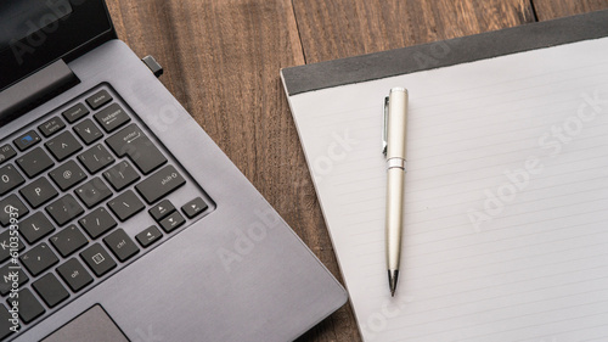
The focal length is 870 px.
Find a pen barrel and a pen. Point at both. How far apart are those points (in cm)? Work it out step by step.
Pen barrel: at (394, 214), depth ~ 53.9 cm
Pen: at (394, 175), depth ~ 54.8 cm
Difference in the image plane ~ 2.4 cm
Depth difference = 54.8 - 53.9 = 0.9 cm
Straight-line distance = sqrt(difference in the image plane**2 + depth difference**2) = sqrt(2.4**2 + 0.9**2) = 2.6 cm
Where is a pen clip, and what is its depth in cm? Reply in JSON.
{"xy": [384, 127], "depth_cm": 56.8}
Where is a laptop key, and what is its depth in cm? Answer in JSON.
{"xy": [136, 149], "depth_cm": 52.2}
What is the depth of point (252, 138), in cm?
57.3
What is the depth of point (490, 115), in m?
0.57
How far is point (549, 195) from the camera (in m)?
0.55
